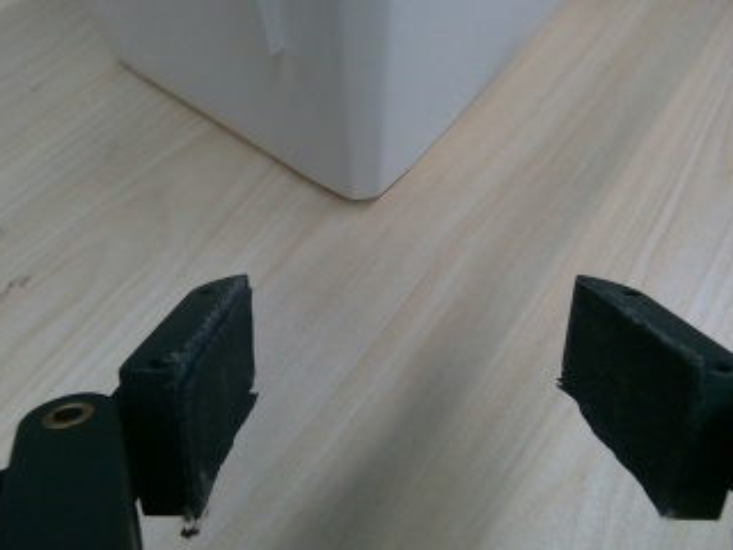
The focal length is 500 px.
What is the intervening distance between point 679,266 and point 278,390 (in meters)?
0.153

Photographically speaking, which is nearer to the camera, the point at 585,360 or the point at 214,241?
the point at 585,360

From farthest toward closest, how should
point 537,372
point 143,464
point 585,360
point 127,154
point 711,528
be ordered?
point 127,154 > point 537,372 > point 711,528 > point 585,360 > point 143,464

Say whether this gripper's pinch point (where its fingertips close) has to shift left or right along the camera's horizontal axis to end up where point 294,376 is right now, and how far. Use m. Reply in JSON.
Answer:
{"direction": "left", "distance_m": 0.034}

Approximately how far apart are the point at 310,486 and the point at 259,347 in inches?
1.92

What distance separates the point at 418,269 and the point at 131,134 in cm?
13.9

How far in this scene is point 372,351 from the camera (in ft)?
0.559

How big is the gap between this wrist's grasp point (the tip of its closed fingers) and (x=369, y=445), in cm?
6.4

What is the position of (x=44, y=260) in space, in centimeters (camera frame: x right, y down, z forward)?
(-12.2, -0.6, 18.8)

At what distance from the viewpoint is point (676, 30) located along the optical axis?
246mm

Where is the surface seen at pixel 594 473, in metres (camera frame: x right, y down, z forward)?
(0.070, 0.061, 0.152)

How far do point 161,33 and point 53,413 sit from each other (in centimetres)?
16.2

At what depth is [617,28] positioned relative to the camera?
9.69 inches

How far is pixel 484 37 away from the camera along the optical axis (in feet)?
0.601

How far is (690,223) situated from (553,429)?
0.337 ft

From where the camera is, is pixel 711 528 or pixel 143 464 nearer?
pixel 143 464

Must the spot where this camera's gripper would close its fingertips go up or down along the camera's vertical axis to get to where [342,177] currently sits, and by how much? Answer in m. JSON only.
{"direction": "up", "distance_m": 0.043}

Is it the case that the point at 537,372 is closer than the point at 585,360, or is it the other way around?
the point at 585,360

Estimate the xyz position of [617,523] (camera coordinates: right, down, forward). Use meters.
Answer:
(0.074, 0.074, 0.146)

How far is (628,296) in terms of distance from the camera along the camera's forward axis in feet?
0.297

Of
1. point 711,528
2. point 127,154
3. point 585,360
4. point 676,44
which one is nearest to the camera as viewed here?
point 585,360

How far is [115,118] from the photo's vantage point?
0.220 m

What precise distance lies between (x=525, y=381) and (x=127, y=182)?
17.3cm

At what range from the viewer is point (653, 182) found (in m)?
0.202

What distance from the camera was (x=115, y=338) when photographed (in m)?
0.173

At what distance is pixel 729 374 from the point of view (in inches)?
2.68

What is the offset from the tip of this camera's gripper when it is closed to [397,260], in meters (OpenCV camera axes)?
(0.002, -0.013, 0.073)
